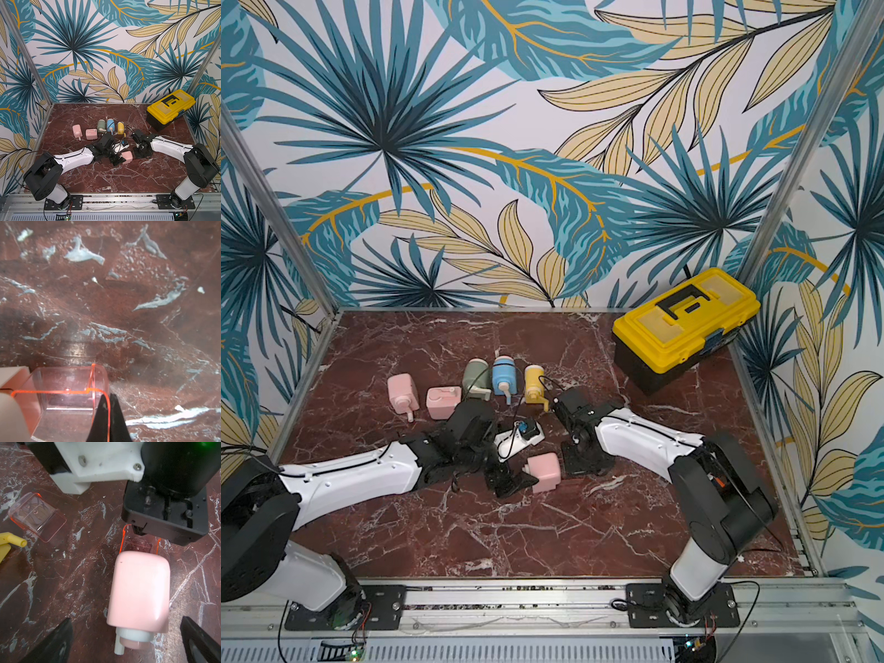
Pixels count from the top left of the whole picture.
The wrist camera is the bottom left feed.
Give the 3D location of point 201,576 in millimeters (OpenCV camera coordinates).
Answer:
(144, 36, 179)

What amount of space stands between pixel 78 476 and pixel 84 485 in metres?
0.017

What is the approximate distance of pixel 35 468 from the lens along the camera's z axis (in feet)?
0.890

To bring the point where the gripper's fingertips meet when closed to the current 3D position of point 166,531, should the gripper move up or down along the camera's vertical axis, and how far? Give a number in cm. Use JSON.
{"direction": "up", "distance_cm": 6.5}

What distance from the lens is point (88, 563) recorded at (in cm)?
19.8

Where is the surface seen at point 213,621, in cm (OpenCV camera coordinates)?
(14.6, 9.2, 15.8)

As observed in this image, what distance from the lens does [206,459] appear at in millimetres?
61

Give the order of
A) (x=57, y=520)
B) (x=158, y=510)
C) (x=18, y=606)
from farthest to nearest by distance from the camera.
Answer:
(x=57, y=520) → (x=18, y=606) → (x=158, y=510)

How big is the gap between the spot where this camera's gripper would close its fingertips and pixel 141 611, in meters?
0.014

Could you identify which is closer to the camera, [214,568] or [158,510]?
[158,510]

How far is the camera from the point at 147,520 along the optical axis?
0.084 meters

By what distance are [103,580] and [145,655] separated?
105 millimetres

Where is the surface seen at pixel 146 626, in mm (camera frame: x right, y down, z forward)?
(29, 56, 96)

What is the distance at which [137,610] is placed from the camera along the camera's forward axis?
0.331 feet

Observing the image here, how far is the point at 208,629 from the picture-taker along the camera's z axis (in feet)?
0.509

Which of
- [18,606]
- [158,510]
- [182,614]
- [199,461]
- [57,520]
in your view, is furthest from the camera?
[57,520]

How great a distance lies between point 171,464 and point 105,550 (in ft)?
0.483

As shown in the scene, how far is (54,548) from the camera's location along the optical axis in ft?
0.689

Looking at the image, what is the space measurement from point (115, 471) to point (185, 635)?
0.396ft

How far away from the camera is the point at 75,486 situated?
123 millimetres

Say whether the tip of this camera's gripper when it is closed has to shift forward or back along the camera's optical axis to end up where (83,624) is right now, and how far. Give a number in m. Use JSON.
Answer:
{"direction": "forward", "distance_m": 0.077}

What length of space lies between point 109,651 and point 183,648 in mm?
96

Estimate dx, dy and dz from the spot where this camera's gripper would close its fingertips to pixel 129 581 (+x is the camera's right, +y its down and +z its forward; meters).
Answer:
(0.004, -0.026, 0.014)

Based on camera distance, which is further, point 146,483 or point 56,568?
point 56,568

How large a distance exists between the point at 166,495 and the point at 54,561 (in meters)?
0.180

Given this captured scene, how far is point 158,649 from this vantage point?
0.505 feet

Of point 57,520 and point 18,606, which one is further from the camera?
point 57,520
